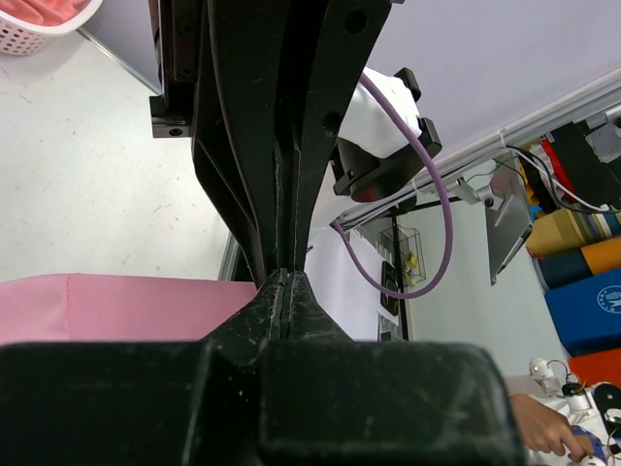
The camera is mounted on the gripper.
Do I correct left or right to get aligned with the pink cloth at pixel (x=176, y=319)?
Left.
